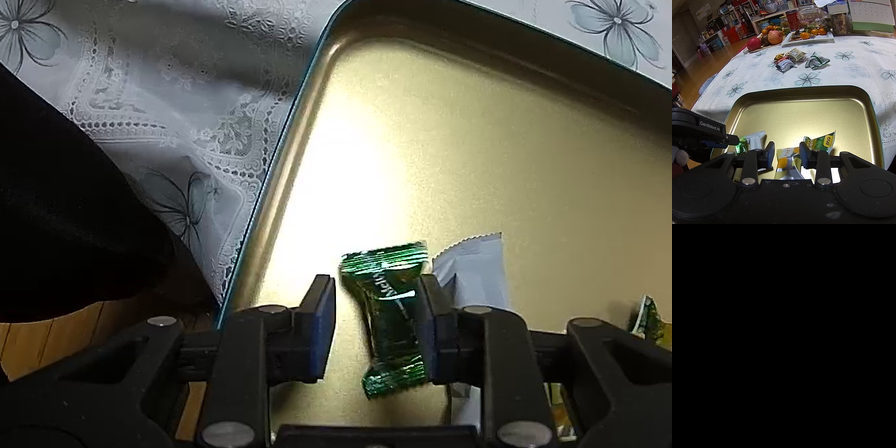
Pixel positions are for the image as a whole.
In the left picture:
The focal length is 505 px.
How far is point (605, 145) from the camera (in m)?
0.250
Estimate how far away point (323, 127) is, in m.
0.219
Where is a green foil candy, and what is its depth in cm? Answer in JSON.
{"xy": [390, 324], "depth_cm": 17.9}
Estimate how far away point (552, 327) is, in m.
0.209
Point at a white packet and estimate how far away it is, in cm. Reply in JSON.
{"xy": [472, 269], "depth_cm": 18.8}
